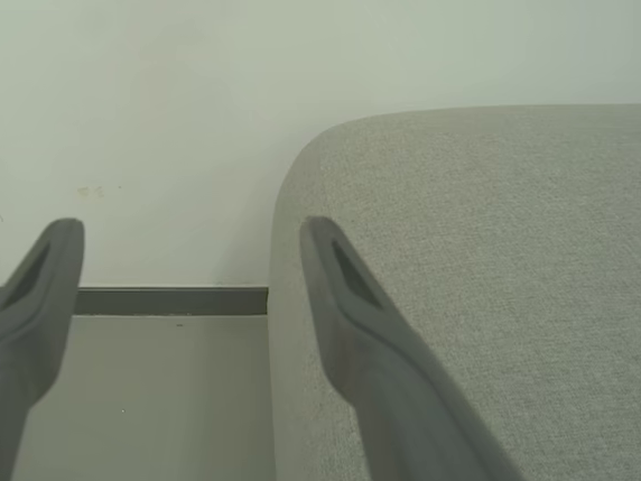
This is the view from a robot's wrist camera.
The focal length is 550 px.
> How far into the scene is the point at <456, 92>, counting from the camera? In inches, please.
24.4 inches.
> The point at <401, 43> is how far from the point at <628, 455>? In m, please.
0.439 meters.
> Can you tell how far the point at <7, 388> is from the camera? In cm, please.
7.3 centimeters.
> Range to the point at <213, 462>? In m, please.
0.612 meters.
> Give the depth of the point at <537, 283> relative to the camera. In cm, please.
33.5 centimeters.
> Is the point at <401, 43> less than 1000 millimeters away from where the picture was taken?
Yes.
